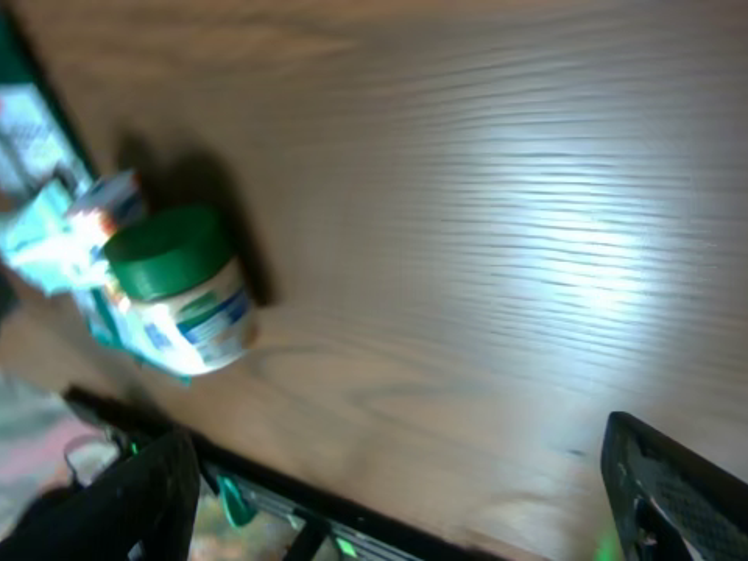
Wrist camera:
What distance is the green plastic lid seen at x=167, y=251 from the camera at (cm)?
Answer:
26.0cm.
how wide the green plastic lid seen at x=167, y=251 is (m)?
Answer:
0.060m.
